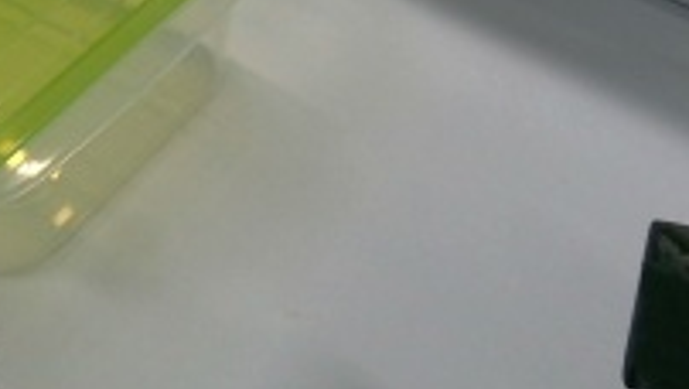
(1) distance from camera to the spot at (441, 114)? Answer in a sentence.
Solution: In this image, the depth of the spot at (441, 114) is roughly 7.5 in.
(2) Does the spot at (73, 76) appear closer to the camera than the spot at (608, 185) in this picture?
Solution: Yes
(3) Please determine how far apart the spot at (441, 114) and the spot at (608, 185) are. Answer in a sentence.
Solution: A string stretched from the spot at (441, 114) to the spot at (608, 185) would measure 1.7 in.
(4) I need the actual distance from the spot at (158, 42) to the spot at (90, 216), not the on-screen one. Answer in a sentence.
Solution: A straight line from the spot at (158, 42) to the spot at (90, 216) would be 2.1 in long.
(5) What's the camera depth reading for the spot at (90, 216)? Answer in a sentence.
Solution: Looking through the camera, the spot at (90, 216) is about 6.7 in away.
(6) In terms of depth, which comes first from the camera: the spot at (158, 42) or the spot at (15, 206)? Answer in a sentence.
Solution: Of the spot at (158, 42) and the spot at (15, 206), the shallower in depth is the spot at (158, 42).
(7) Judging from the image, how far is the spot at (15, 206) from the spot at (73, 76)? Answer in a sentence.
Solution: The spot at (73, 76) lies at a distance from the spot at (15, 206) of about 2.3 in.
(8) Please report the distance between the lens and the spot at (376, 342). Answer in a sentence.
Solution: The depth of the spot at (376, 342) is 6.1 in.
